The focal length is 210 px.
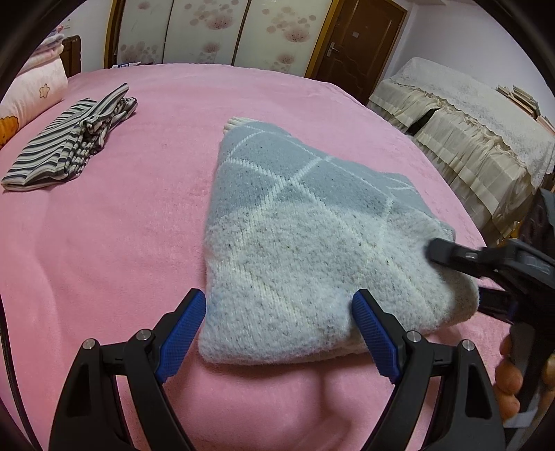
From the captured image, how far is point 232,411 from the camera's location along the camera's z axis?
0.10 m

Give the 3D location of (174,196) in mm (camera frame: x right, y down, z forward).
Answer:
(-101, -38, 194)

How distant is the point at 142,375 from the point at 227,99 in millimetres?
575

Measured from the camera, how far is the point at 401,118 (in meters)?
1.14

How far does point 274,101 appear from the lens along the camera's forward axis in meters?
0.51

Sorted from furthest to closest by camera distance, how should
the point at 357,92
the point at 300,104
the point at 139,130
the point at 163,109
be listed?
the point at 357,92 > the point at 300,104 > the point at 163,109 > the point at 139,130

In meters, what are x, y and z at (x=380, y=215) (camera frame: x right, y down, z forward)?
(0.076, -0.015, 0.144)

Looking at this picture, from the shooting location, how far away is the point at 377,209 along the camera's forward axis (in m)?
0.15

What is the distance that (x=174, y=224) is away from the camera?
173 millimetres

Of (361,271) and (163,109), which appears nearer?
(361,271)

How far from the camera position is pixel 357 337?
108mm

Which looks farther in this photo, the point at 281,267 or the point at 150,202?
the point at 150,202

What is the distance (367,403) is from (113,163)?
0.38 metres

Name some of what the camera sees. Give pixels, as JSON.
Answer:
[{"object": "thin dark cable", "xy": [9, 350]}]

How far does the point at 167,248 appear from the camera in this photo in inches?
6.28

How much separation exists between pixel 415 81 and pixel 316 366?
6.408 feet

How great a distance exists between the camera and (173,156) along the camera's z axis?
240 millimetres

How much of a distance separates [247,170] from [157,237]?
0.10 metres
